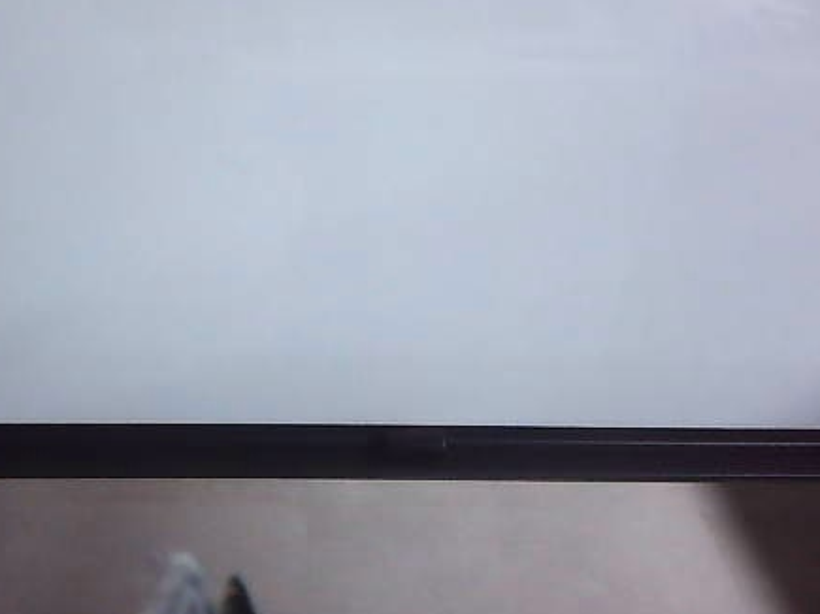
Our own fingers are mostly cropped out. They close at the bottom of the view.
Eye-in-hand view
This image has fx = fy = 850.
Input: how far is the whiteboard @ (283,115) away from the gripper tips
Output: about 31.0cm
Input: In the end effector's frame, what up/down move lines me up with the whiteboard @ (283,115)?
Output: down by 4.8cm
